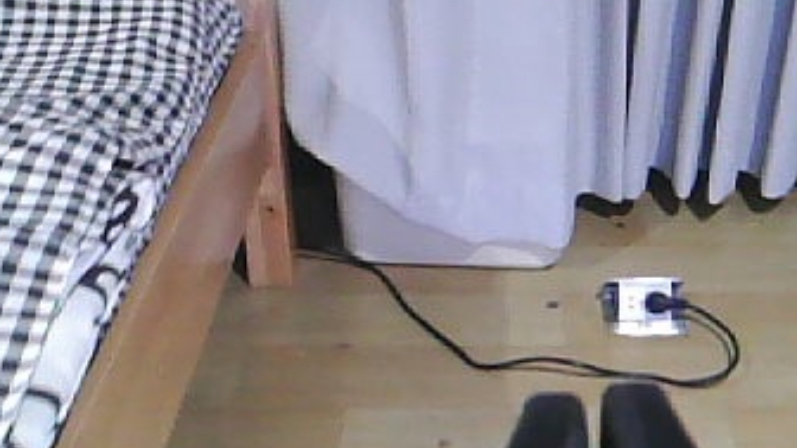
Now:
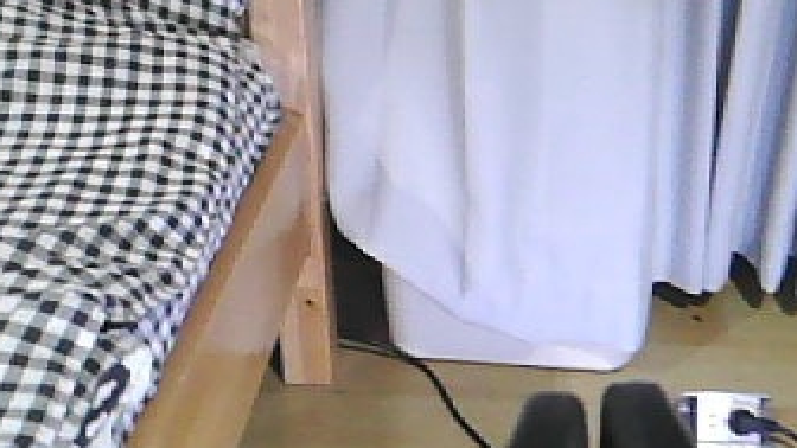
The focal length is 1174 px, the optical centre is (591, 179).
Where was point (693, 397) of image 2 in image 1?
[615, 282]
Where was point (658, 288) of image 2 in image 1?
[584, 197]
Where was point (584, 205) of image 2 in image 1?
[513, 114]
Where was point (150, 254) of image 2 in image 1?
[144, 121]
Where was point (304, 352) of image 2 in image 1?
[267, 254]
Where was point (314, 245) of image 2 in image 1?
[274, 155]
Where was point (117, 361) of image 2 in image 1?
[128, 187]
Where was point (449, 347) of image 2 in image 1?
[398, 250]
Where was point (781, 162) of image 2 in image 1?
[688, 79]
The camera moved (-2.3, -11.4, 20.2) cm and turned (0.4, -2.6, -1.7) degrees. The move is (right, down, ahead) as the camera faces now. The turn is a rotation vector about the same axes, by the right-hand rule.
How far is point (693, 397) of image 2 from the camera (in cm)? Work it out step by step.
In image 1: (615, 282)
Lens distortion: small
Corrected for the turn = (615, 282) rotated by (-0.4, 2.6, 1.7) degrees = (665, 292)
Parallax in y = 292 − 397 = -105 px
Pixels from centre = 292 − 179 = 113 px
Depth = (focal length × move down − pixels from centre × move ahead) / parallax = (1174 × (-11.4) − 113 × 20.2) / (-105) = (-13383.6 − 2282.6) / (-105) = -15666.2 / (-105) = 149.2 cm
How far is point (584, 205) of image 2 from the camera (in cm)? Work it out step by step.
In image 1: (513, 114)
Lens distortion: small
Corrected for the turn = (513, 114) rotated by (-0.4, 2.6, 1.7) degrees = (568, 121)
Parallax in y = 121 − 205 = -84 px
Pixels from centre = 121 − 179 = -58 px
Depth = (focal length × move down − pixels from centre × move ahead) / parallax = (1174 × (-11.4) − (-58) × 20.2) / (-84) = (-13383.6 − (-1171.6)) / (-84) = -12212 / (-84) = 145.4 cm
